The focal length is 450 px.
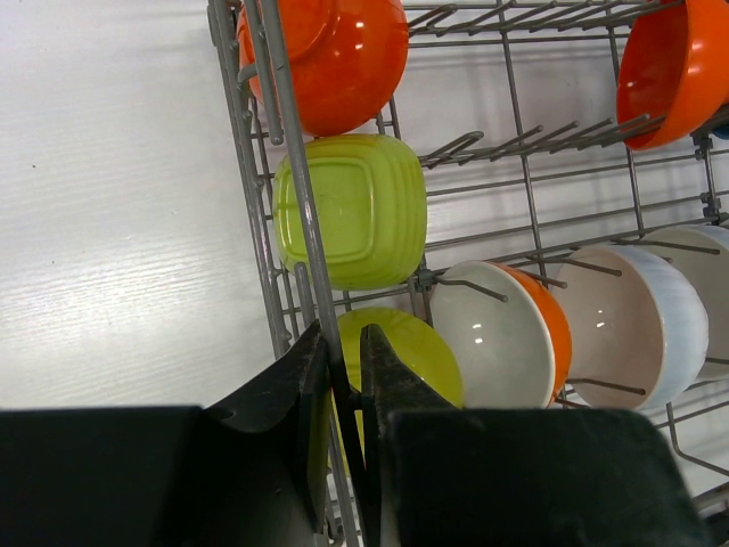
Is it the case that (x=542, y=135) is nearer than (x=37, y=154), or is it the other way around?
(x=37, y=154)

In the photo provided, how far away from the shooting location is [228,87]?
13.07 inches

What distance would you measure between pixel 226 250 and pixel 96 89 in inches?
5.66

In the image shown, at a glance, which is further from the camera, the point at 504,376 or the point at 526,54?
the point at 526,54

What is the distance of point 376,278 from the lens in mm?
271

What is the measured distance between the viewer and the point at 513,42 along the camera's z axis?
390mm

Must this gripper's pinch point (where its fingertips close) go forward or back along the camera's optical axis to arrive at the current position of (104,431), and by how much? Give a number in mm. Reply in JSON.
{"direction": "back", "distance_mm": 116}

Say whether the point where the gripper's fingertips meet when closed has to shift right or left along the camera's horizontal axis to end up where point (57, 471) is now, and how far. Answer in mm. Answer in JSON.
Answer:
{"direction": "left", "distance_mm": 17}

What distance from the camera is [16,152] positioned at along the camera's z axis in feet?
0.987

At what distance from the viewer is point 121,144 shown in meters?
0.317

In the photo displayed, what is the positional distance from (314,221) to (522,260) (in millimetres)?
303

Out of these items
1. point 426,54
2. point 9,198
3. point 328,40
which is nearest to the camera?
point 328,40

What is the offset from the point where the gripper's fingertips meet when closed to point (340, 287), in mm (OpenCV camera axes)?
(-11, -11, 127)

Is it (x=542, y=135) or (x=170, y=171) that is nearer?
(x=170, y=171)

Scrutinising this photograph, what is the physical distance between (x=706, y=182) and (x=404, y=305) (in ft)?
1.132

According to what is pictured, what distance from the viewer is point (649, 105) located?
350mm

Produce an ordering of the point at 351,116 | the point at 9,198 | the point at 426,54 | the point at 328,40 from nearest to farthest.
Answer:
the point at 328,40 < the point at 351,116 < the point at 9,198 < the point at 426,54

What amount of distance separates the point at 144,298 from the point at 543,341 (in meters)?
0.272

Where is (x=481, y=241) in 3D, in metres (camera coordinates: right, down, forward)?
(0.098, -0.033, 0.384)

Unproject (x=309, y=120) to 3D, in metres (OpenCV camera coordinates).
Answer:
(-0.035, -0.095, 0.265)

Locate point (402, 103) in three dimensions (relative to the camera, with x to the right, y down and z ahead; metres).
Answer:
(0.029, -0.146, 0.369)

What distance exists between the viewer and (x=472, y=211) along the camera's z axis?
0.383 meters

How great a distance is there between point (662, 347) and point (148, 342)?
1.099 feet

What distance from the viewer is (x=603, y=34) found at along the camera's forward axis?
414 mm

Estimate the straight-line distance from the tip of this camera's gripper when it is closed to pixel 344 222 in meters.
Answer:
0.115

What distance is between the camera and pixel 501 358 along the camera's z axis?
29.1 cm

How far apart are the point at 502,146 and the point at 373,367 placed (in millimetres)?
288
